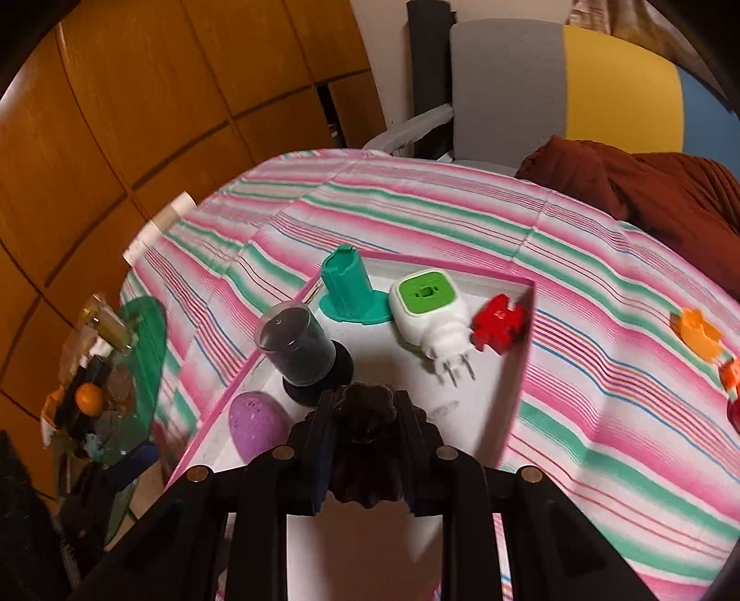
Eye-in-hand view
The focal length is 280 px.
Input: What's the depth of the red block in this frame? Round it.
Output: 19 centimeters
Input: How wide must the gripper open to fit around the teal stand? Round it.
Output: 7 centimeters
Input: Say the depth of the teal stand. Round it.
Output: 22 centimeters
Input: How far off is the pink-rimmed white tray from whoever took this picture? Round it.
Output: 16 centimeters
